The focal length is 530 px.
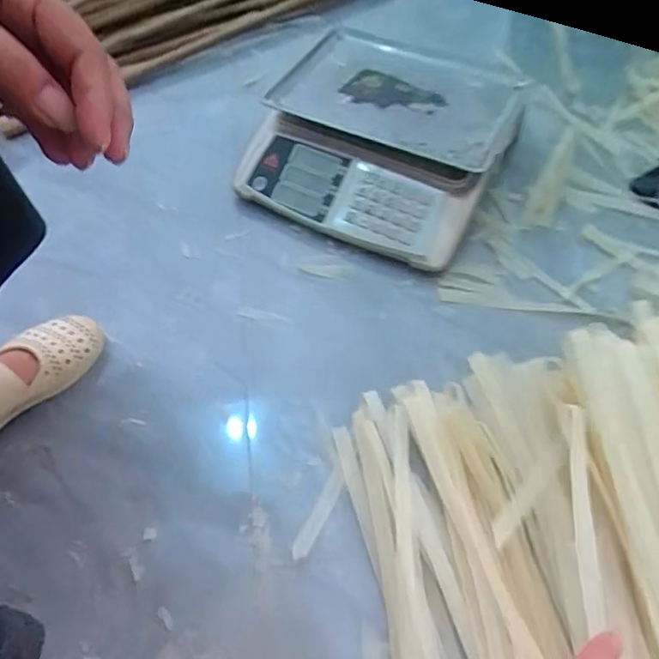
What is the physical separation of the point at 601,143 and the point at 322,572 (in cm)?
82.1

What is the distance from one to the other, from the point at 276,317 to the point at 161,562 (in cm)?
30.7

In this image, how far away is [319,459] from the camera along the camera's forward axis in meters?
0.579

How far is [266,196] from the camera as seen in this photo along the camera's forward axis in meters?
0.768

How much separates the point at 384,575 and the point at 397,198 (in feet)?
1.509

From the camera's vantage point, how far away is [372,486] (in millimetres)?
554

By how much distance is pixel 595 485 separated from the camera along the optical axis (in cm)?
45.9

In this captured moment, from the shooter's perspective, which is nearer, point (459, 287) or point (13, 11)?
point (13, 11)

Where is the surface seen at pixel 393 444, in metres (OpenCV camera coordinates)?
(0.069, 0.124, 0.567)

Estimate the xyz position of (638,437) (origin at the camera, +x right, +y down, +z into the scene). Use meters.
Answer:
(0.256, 0.089, 0.436)

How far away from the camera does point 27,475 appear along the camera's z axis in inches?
22.58

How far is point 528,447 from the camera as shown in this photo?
527 millimetres

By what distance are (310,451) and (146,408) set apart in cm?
20.1

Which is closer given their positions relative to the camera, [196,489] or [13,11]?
[13,11]

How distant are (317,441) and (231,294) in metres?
0.239

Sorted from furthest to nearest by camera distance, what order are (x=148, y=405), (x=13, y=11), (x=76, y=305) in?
(x=76, y=305), (x=148, y=405), (x=13, y=11)

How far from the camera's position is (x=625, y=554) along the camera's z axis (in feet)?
1.454

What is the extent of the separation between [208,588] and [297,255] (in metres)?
0.426

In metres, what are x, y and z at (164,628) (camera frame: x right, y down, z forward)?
(-0.153, 0.277, 0.489)

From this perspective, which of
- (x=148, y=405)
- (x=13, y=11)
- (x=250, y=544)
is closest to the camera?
(x=13, y=11)

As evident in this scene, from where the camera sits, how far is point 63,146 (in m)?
0.257

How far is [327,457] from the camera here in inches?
22.79

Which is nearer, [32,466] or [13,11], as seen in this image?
[13,11]
